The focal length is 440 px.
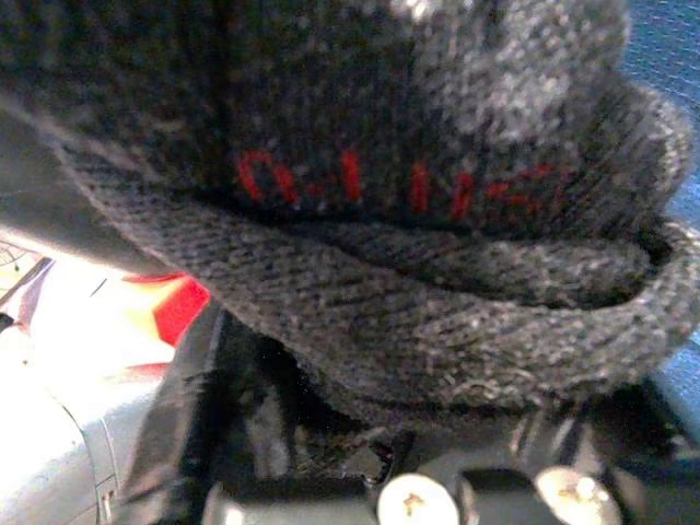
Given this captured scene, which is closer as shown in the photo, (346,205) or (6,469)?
(346,205)

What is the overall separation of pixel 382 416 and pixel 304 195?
0.033 meters

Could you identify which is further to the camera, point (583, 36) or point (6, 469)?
point (6, 469)

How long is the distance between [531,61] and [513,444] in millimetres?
54

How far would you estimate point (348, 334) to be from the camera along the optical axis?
5.1 centimetres

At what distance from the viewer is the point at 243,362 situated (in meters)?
0.064

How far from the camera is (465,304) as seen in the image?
51 millimetres

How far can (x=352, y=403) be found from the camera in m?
0.064

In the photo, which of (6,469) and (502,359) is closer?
(502,359)

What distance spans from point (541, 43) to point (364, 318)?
0.036 meters

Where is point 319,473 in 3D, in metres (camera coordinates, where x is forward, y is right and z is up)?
(0.072, -0.005, -0.035)

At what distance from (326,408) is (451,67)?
0.053 metres

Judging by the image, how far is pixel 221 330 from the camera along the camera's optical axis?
66 mm

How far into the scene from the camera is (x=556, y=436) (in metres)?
0.064

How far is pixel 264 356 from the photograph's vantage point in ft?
0.217

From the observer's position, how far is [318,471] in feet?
0.237

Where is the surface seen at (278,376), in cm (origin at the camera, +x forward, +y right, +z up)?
(6.7, -1.1, -1.8)

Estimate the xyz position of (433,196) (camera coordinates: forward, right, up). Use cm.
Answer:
(5.2, 1.0, 0.7)

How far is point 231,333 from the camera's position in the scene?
0.218 ft

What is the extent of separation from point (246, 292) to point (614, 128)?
1.87 inches

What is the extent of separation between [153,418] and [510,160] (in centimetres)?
5.6
